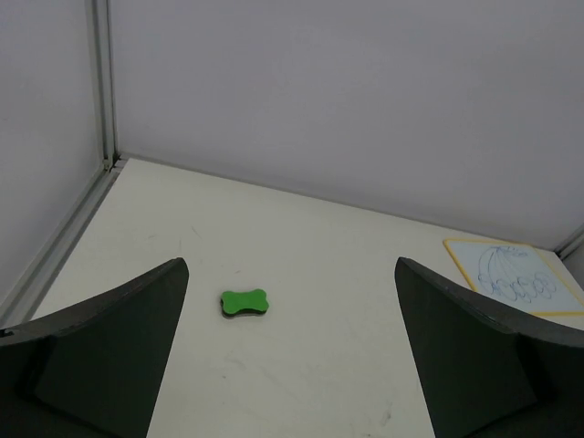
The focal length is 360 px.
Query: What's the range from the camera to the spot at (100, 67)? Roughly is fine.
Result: Looks like 0.65 m.
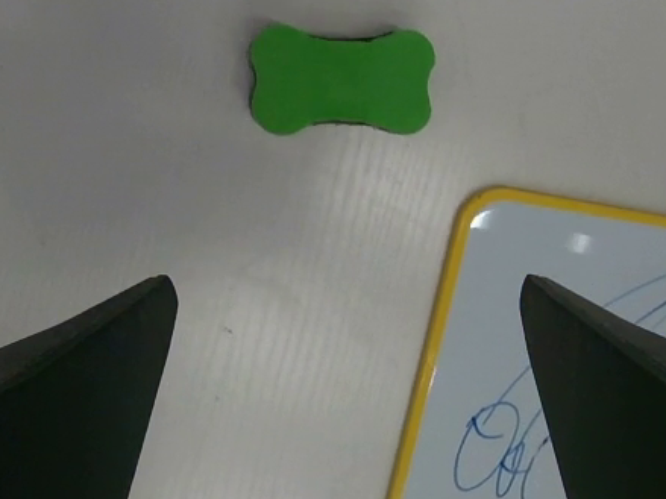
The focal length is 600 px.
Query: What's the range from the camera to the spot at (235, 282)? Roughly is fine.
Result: Looks like 0.26 m.
